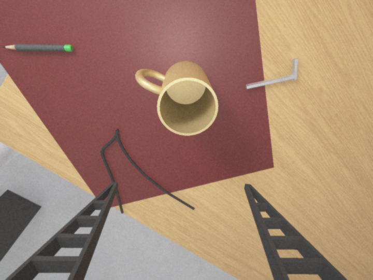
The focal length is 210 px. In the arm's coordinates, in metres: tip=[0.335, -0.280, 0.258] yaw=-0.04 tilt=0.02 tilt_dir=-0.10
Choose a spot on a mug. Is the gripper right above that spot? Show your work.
Mug: pixel (182, 97)
Where the gripper would land: (180, 89)
Gap right in the picture ≈ 0.005 m
Gap up in the picture ≈ -0.014 m
Picture right, in the arm's axes = (cos(yaw), sin(yaw)) = (cos(-0.04), sin(-0.04)) = (0.999, -0.040)
Picture up, in the arm's axes = (-sin(yaw), cos(yaw)) = (0.040, 0.999)
Move = gap right × picture right + gap up × picture up = 0.005 × (0.999, -0.040) + (-0.014) × (0.040, 0.999) = (0.004, -0.014) m
Goal = tip + move = (0.335, -0.280) + (0.004, -0.014) = (0.339, -0.294) m
Distance to move = √(0.004² + (-0.014)²) = 0.015 m
Lined up (within 0.02 m)? 0.015 < 0.02, so yes
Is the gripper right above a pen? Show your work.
Pen: pixel (40, 48)
Where the gripper would land: (180, 89)
Gap right in the picture ≈ -0.203 m
Gap up in the picture ≈ 0.059 m
Picture right, in the arm's axes = (cos(yaw), sin(yaw)) = (cos(-0.04), sin(-0.04)) = (0.999, -0.040)
Picture up, in the arm's axes = (-sin(yaw), cos(yaw)) = (0.040, 0.999)
Move = gap right × picture right + gap up × picture up = -0.203 × (0.999, -0.040) + 0.059 × (0.040, 0.999) = (-0.200, 0.067) m
Goal = tip + move = (0.335, -0.280) + (-0.200, 0.067) = (0.135, -0.213) m
Distance to move = √((-0.200)² + 0.067²) = 0.211 m
Lined up (within 0.02 m)? 0.211 ≥ 0.02, so no
